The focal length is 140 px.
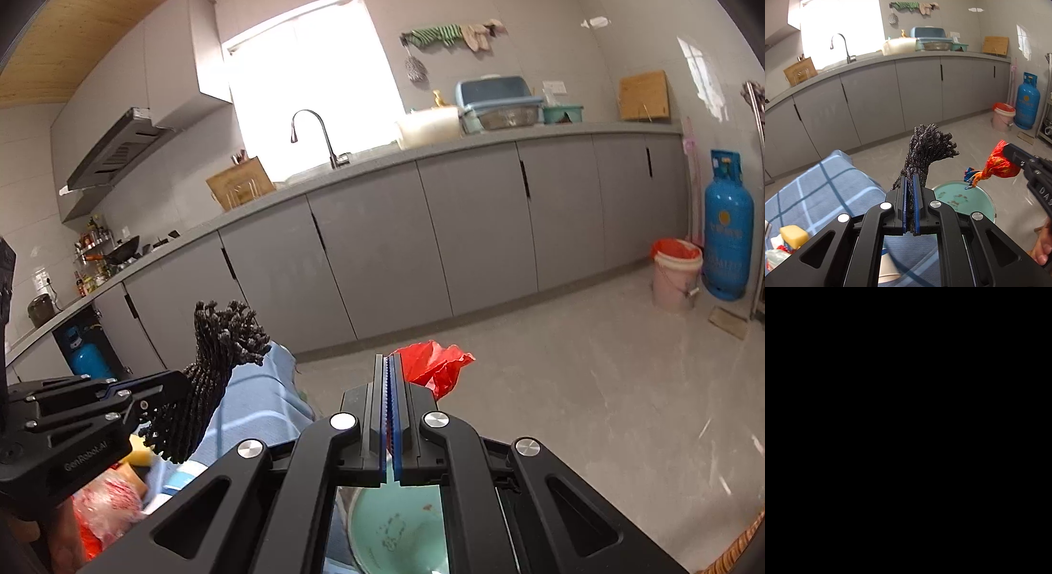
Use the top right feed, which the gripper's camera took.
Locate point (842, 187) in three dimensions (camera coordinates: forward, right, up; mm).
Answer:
(304, -168, -112)

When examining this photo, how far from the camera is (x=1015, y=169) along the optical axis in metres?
0.141

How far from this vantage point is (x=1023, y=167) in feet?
0.365

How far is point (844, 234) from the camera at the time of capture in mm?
49

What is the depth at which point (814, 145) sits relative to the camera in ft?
3.273

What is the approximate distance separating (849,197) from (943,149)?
255 mm

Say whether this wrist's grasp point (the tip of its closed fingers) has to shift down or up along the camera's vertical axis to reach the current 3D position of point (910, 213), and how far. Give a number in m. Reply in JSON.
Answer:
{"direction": "down", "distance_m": 0.019}

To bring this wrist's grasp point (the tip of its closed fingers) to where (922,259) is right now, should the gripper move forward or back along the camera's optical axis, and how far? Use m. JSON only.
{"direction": "forward", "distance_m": 0.029}

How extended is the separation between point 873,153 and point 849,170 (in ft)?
2.785

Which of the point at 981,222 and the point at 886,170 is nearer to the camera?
the point at 981,222

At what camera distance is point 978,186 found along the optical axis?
0.787 meters

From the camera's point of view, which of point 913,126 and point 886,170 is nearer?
point 886,170

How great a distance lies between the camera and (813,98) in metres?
0.806

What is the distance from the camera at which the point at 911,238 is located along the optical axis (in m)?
0.195

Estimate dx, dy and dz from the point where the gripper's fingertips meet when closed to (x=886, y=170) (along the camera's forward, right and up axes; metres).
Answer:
(0.889, -0.163, -0.170)

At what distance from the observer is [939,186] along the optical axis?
0.390 m

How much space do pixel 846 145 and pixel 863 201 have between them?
973 millimetres

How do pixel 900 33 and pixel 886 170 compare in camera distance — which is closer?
pixel 886 170

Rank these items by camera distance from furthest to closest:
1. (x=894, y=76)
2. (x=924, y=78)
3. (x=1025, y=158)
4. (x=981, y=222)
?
(x=924, y=78) → (x=894, y=76) → (x=1025, y=158) → (x=981, y=222)

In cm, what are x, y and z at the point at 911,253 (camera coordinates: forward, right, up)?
(17.1, 0.4, -18.2)

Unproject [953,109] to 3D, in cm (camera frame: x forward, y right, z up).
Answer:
(133.4, 46.6, 35.0)

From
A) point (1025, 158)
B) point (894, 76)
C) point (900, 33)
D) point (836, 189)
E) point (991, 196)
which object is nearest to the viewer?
point (1025, 158)

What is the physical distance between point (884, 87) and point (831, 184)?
865 millimetres

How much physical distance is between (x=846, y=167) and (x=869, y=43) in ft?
4.740

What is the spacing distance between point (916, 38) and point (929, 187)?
1.151 meters

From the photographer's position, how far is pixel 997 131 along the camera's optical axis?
122.5 centimetres

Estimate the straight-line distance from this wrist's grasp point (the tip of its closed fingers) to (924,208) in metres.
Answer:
0.054
